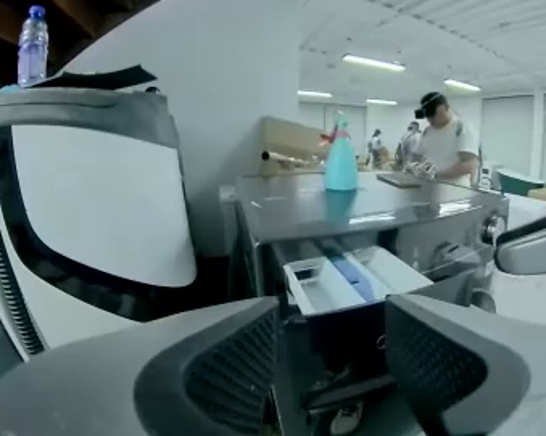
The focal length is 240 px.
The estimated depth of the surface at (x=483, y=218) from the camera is 0.38 metres.
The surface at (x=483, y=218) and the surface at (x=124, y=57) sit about 1.88 metres from each other.
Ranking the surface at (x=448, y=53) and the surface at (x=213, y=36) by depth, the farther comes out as the surface at (x=448, y=53).
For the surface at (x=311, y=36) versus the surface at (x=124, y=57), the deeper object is the surface at (x=311, y=36).
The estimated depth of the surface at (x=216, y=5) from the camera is 1.24 metres.
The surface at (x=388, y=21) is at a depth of 2.15 metres.
